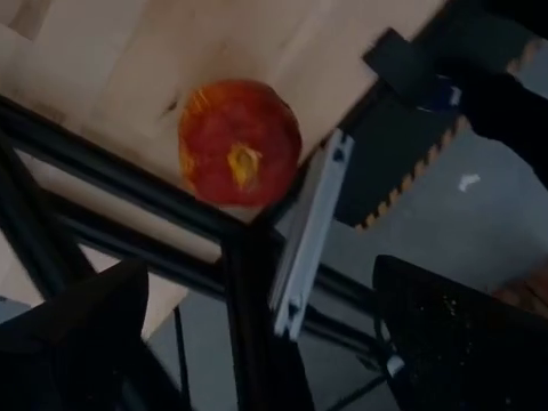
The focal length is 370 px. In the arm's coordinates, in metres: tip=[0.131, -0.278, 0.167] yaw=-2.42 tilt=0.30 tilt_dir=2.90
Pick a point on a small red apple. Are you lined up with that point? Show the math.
Small red apple: at (240, 139)
Going straight down, the gripper lands at: (219, 135)
Offset right in the picture ~ 0.011 m
Offset up in the picture ~ -0.002 m
Picture right, in the arm's axes = (cos(yaw), sin(yaw)) = (cos(-2.42), sin(-2.42)) = (-0.751, -0.661)
Picture up, in the arm's axes = (-sin(yaw), cos(yaw)) = (0.661, -0.751)
Move = offset right * picture right + offset up * picture up = 0.011 * (-0.751, -0.661) + (-0.002) * (0.661, -0.751) = (-0.010, -0.006) m
Goal = tip + move = (0.131, -0.278) + (-0.010, -0.006) = (0.121, -0.284) m
Length of the move = sqrt((-0.010)**2 + (-0.006)**2) = 0.012 m
Lined up (within 0.02 m)? 0.012 < 0.02, so yes
